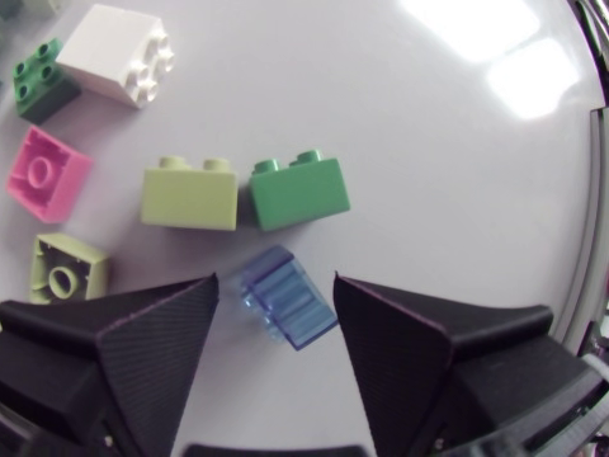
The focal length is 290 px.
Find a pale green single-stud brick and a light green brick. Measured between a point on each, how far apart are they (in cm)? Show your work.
Pale green single-stud brick: at (71, 265), depth ~ 9.3 cm
Light green brick: at (189, 194), depth ~ 9.0 cm
Gap in the image plane ~ 6.1 cm
Depth gap = 9.3 - 9.0 = 0.3 cm
Distance = sqrt(gap in the image plane**2 + depth gap**2) = sqrt(6.1**2 + 0.3**2) = 6.1 cm
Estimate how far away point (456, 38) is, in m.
0.144
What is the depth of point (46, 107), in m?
0.102
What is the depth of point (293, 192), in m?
0.094
